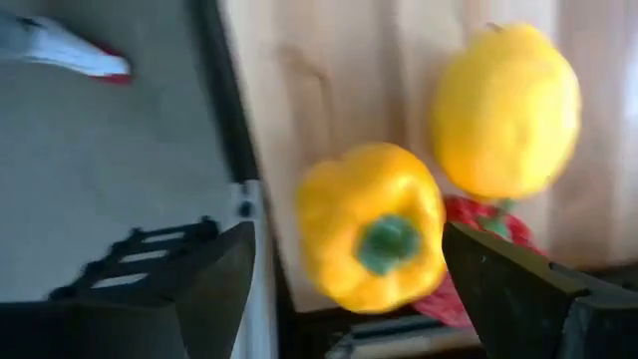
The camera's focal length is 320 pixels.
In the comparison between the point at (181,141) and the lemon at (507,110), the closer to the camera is the lemon at (507,110).
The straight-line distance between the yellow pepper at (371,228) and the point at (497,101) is 0.08 meters.
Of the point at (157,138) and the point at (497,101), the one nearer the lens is the point at (497,101).
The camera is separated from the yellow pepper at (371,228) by 0.14 meters.
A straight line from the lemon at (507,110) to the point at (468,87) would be 0.02 meters long.
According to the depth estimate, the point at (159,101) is 1.03 meters from the camera.
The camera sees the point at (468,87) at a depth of 0.15 meters.
